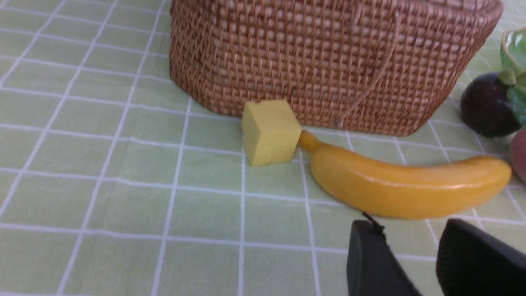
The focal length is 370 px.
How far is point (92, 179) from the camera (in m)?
0.241
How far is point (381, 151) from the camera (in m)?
0.338
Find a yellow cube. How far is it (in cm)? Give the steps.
Pixel: (271, 132)
Edges: (268, 100), (276, 163)
Size in the image = √((276 − 268)² + (163 − 100)²) = 64 px
Real size ≈ 4.8 cm
Distance from the camera = focal length × real size / size in the image = 370 × 4.8 / 64 = 27.8 cm
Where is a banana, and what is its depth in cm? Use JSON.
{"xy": [406, 187], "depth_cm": 25.2}
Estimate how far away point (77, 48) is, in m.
0.337
